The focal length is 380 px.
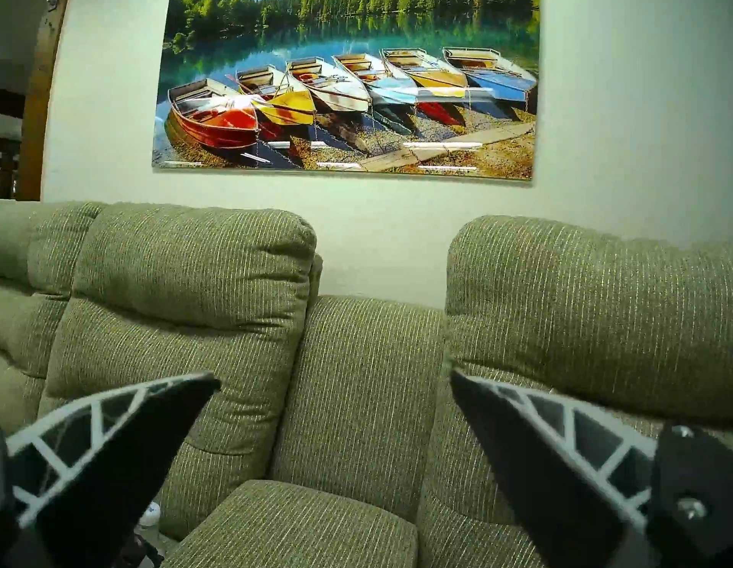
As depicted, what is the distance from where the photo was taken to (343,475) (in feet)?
2.241

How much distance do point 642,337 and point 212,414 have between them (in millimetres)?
689

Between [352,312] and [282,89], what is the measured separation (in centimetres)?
72.1

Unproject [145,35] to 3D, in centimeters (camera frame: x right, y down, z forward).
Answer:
(-79.3, -91.1, 114.9)

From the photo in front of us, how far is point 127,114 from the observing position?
1203 mm

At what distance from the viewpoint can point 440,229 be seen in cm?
98.7

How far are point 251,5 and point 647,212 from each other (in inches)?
50.00

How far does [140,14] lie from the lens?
3.755 ft

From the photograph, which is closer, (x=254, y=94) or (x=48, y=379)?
(x=48, y=379)

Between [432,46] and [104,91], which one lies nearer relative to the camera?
[432,46]

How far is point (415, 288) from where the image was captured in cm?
101.4

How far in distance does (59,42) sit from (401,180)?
5.467 feet

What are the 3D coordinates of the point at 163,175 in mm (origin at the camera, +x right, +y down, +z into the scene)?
(-694, -378, 1187)

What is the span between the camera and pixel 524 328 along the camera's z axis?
1.822 feet

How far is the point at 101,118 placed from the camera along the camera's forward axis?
1238 mm

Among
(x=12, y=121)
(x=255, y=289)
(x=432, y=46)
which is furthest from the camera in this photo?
(x=12, y=121)

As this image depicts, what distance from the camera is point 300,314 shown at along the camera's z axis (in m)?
0.756

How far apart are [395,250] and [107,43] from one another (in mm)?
1384

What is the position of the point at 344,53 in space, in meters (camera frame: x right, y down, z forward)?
(-0.053, -0.650, 0.993)

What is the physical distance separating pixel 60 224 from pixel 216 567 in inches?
35.38

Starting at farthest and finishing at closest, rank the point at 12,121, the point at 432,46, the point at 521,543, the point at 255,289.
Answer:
the point at 12,121, the point at 432,46, the point at 255,289, the point at 521,543

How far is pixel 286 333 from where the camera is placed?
71.2cm

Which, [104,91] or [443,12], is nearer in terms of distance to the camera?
[443,12]
